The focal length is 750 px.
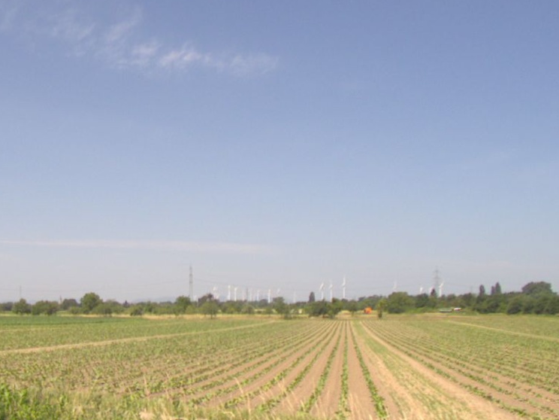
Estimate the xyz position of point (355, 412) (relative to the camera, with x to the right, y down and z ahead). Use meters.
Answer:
(1.76, 4.67, 18.17)

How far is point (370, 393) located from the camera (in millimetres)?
24104

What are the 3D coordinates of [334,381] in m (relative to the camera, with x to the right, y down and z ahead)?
(2.04, 6.41, 29.54)

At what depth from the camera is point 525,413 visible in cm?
1836

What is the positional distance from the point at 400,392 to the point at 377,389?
0.97 meters

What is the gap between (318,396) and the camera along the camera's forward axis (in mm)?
21949

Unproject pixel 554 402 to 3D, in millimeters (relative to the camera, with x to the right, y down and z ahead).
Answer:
(7585, 5341, 22905)

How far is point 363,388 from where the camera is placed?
26.4 m

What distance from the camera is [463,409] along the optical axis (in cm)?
2016

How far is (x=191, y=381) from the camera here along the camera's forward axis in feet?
84.5

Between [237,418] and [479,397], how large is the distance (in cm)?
1242

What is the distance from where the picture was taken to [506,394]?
2475 centimetres

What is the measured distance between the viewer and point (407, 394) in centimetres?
2409

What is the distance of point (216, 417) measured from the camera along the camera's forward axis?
13960 mm
